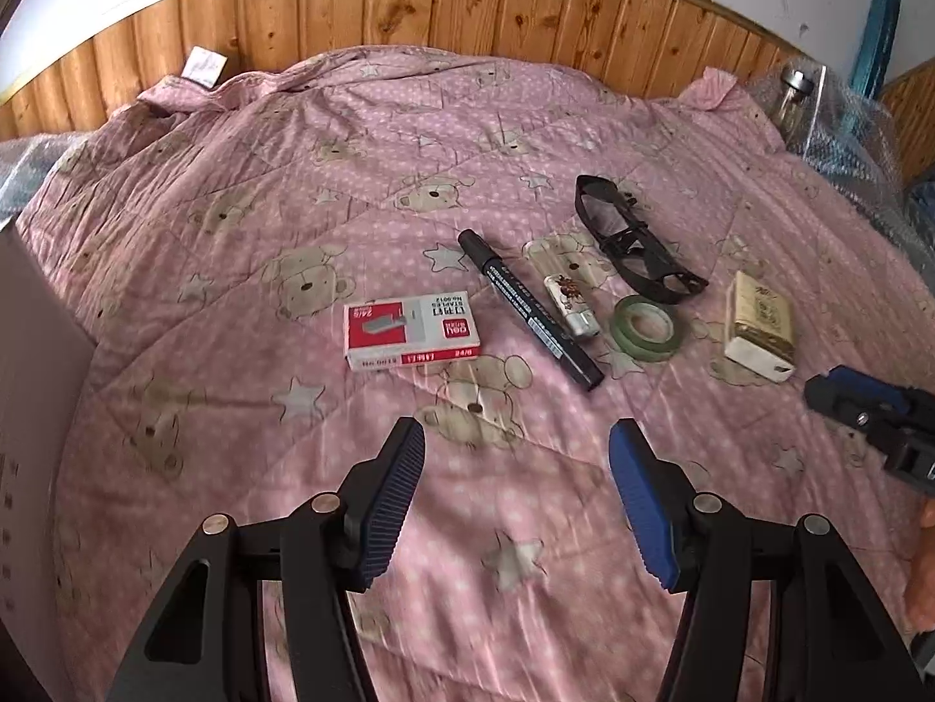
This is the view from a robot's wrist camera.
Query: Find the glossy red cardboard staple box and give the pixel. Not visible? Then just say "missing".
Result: (413, 331)
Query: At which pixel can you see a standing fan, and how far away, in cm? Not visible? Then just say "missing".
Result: missing
